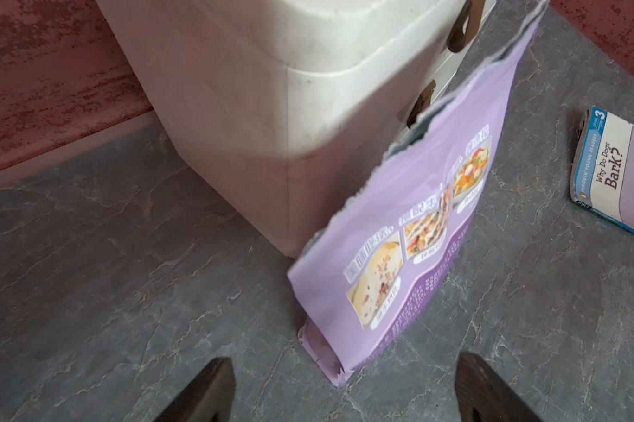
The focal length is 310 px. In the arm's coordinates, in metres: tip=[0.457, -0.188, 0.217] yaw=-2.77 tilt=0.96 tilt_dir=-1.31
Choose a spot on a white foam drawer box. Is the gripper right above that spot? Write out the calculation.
White foam drawer box: at (288, 27)
Where the gripper would land: (310, 371)
Offset right in the picture ≈ -0.023 m
Offset up in the picture ≈ 0.087 m
Picture right, in the arm's axes = (cos(yaw), sin(yaw)) = (cos(-2.77), sin(-2.77)) = (-0.932, -0.363)
Picture up, in the arm's axes = (-sin(yaw), cos(yaw)) = (0.363, -0.932)
Move = offset right × picture right + offset up × picture up = -0.023 × (-0.932, -0.363) + 0.087 × (0.363, -0.932) = (0.053, -0.073) m
Target = tip + move = (0.457, -0.188) + (0.053, -0.073) = (0.510, -0.261) m
Distance to move = √(0.053² + (-0.073)²) = 0.090 m
Lined up (within 0.02 m)? 0.090 ≥ 0.02, so no
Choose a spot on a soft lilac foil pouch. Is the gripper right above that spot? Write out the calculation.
Soft lilac foil pouch: at (371, 268)
Where the gripper would land: (310, 371)
Offset right in the picture ≈ 0.019 m
Offset up in the picture ≈ 0.041 m
Picture right, in the arm's axes = (cos(yaw), sin(yaw)) = (cos(-2.77), sin(-2.77)) = (-0.932, -0.363)
Picture up, in the arm's axes = (-sin(yaw), cos(yaw)) = (0.363, -0.932)
Move = offset right × picture right + offset up × picture up = 0.019 × (-0.932, -0.363) + 0.041 × (0.363, -0.932) = (-0.003, -0.045) m
Target = tip + move = (0.457, -0.188) + (-0.003, -0.045) = (0.454, -0.233) m
Distance to move = √((-0.003)² + (-0.045)²) = 0.045 m
Lined up (within 0.02 m)? 0.045 ≥ 0.02, so no
